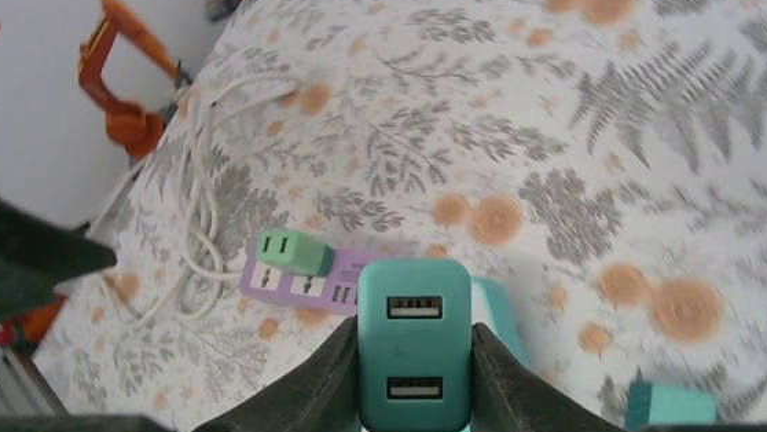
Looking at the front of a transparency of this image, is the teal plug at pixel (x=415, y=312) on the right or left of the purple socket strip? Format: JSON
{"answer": "right"}

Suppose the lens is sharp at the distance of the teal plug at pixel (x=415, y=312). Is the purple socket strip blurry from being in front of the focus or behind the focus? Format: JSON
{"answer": "behind the focus"}

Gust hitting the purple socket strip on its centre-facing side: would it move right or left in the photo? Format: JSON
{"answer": "left"}

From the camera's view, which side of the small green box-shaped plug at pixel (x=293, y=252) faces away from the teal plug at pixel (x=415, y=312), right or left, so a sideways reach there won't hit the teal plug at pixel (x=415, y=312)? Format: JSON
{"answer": "left"}

